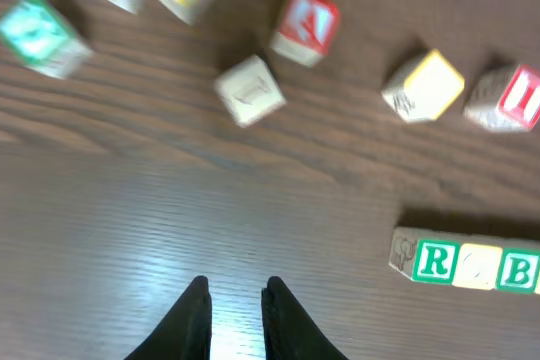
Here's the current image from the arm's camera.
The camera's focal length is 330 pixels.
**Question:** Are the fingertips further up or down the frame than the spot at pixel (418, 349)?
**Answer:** Up.

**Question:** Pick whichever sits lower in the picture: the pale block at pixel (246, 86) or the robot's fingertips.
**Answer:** The robot's fingertips.

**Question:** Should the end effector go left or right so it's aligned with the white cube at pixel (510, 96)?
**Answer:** Right.

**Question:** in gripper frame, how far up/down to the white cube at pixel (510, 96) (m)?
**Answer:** Up by 0.030 m.

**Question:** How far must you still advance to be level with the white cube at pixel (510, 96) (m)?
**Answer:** ~0.138 m.

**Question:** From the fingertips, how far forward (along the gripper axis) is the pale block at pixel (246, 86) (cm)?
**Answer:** ~12.8 cm.

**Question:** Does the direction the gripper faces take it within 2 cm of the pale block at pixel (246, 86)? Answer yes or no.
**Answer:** No.

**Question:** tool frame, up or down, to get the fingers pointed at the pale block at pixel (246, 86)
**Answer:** Up.

